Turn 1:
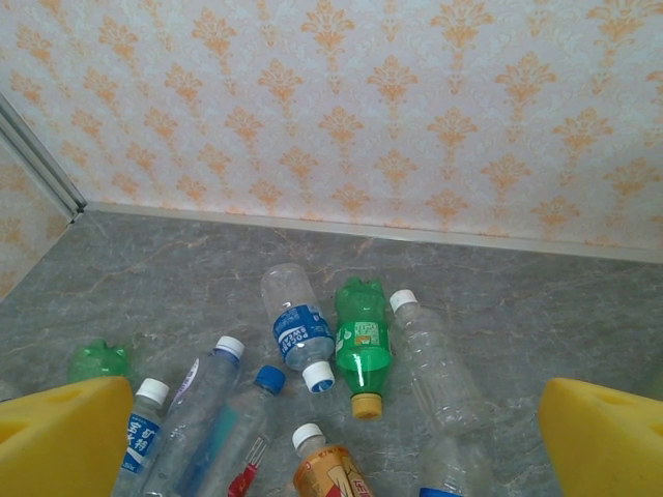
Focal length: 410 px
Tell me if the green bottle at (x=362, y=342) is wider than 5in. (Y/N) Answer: N
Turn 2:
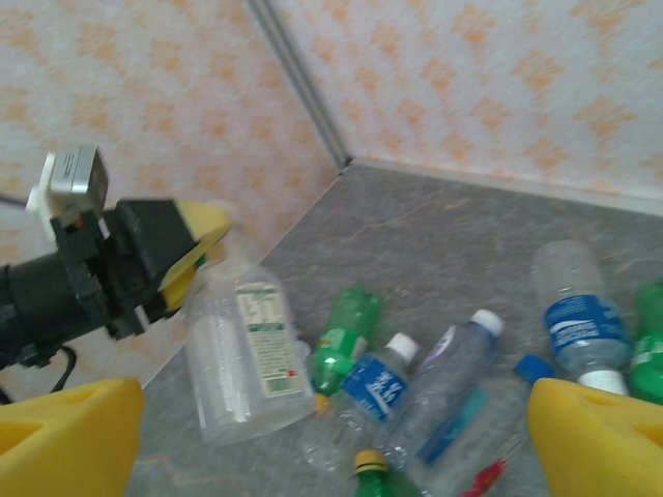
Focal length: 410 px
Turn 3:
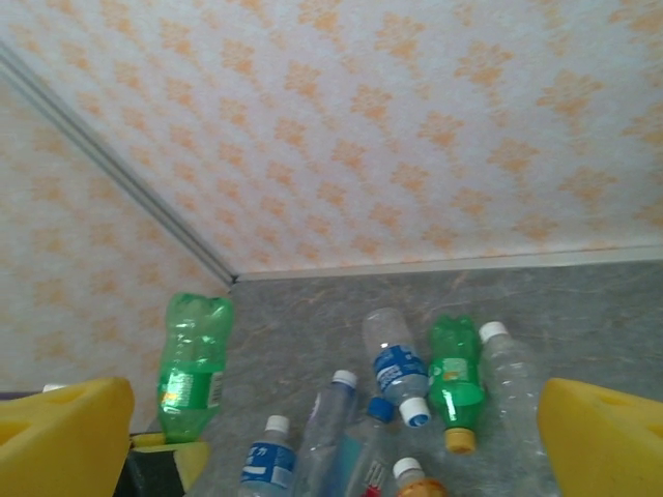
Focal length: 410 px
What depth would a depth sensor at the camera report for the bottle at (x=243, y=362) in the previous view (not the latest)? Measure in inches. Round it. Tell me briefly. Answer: Roughly 9in from the viewpoint.
